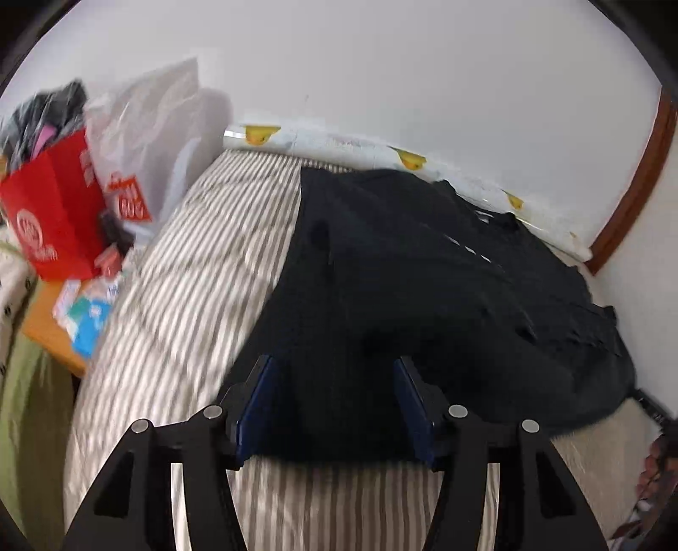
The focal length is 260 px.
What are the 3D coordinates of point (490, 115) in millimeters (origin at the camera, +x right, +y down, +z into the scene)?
(276, -313, 321)

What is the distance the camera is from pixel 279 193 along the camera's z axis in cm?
29.6

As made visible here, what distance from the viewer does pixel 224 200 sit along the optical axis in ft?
0.883

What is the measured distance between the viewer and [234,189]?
0.285 meters

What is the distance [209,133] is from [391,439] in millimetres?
462

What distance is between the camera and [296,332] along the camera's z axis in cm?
17.4

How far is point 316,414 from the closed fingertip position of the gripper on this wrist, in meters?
0.041

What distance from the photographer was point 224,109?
0.332 meters

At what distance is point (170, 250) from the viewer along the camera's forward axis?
20.9 centimetres

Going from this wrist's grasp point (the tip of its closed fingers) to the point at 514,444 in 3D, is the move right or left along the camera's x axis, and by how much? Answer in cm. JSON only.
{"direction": "right", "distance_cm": 5.6}

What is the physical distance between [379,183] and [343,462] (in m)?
0.308

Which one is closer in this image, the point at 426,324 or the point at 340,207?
the point at 426,324

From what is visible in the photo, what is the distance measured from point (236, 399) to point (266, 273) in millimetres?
152

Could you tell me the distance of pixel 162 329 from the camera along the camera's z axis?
162 mm

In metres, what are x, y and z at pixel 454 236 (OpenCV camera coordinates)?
(0.144, -0.066, 0.286)

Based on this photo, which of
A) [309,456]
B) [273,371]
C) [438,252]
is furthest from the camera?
[438,252]

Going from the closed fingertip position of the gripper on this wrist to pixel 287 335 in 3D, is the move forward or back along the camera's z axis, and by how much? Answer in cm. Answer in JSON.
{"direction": "forward", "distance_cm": 4.2}

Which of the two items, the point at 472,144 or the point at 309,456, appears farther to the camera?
the point at 472,144

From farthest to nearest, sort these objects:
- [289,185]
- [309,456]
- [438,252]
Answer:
[289,185], [438,252], [309,456]

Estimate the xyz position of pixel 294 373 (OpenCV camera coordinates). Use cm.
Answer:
(-2.5, 5.1, 15.6)

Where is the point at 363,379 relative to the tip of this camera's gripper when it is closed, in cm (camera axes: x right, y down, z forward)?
(1.9, 2.2, 3.1)

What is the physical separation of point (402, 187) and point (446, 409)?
30.8cm

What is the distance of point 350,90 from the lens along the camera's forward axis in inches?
12.68

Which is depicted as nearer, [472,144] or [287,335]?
[287,335]

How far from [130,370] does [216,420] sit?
128mm

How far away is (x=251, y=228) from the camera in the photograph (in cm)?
24.9

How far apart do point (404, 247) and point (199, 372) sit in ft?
0.672
